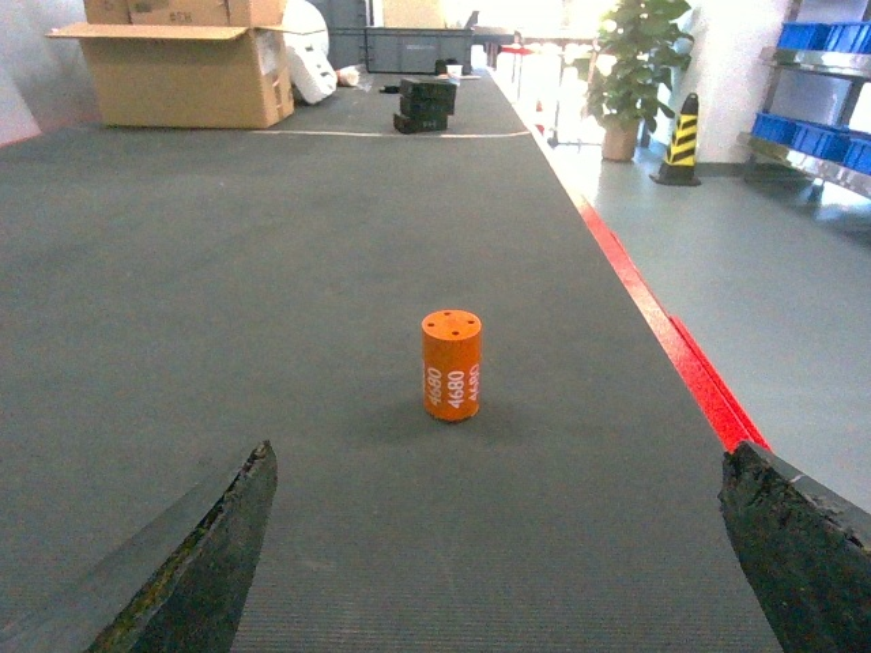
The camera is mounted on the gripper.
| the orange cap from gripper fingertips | 31 cm |
